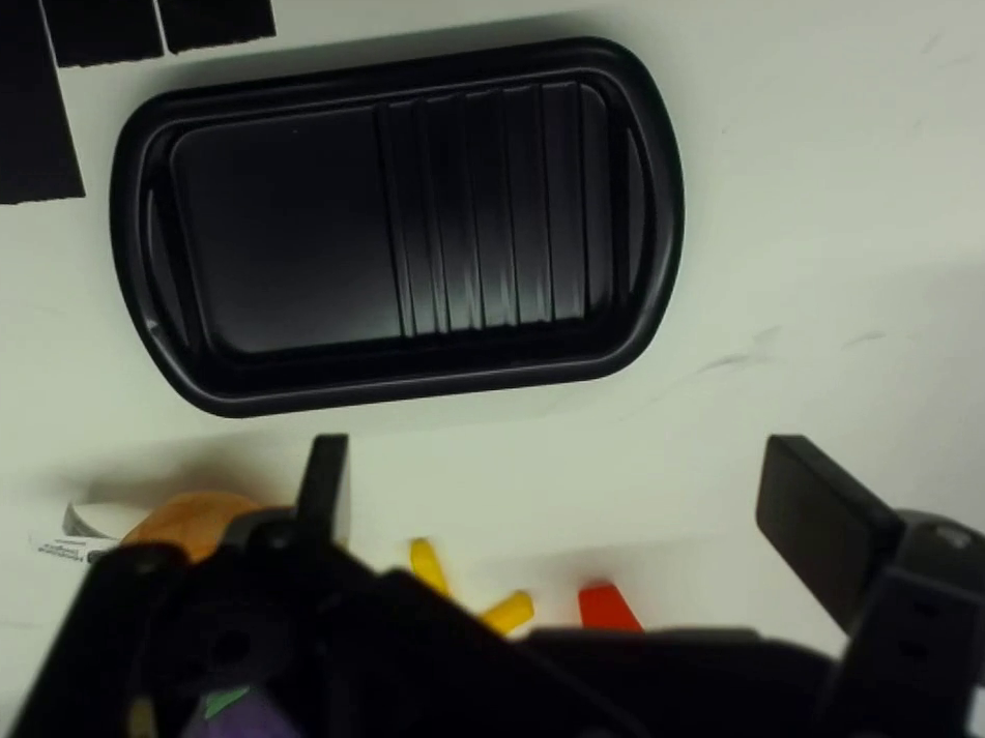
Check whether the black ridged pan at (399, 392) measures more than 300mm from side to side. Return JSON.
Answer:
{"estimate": false}
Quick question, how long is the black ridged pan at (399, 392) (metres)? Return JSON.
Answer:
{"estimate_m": 0.258}
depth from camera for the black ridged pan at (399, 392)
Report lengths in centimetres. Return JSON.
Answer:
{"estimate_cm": 37.3}
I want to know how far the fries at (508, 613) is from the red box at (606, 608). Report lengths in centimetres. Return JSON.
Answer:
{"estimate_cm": 5.5}
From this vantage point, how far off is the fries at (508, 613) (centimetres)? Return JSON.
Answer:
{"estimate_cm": 43.9}
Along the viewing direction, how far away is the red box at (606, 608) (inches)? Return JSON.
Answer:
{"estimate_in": 16.8}
